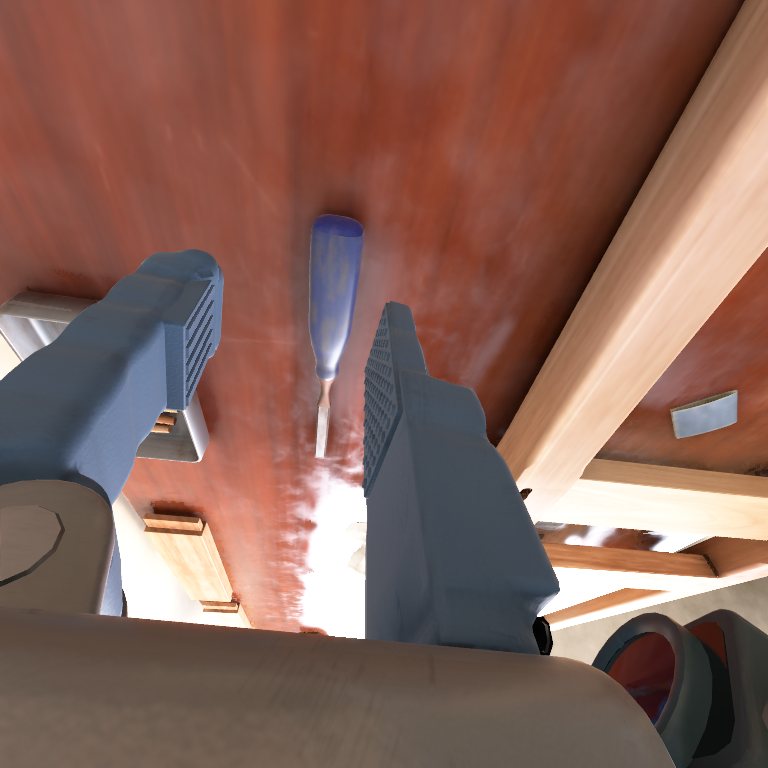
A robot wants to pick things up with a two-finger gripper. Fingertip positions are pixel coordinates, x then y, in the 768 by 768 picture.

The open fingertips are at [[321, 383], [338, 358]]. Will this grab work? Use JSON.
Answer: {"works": false, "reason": "too_narrow"}

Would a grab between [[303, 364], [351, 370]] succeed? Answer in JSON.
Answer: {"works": true}

